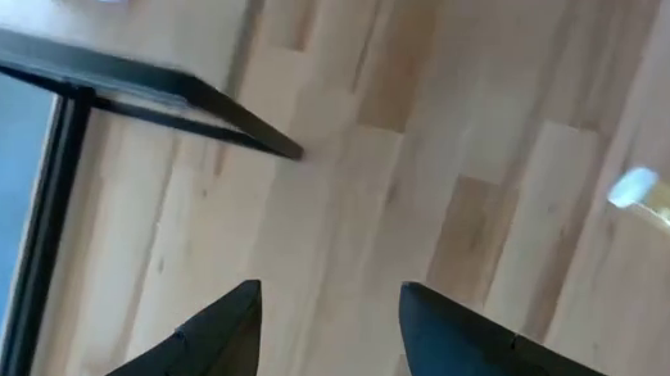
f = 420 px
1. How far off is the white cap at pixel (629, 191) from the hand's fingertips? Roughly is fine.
10 inches
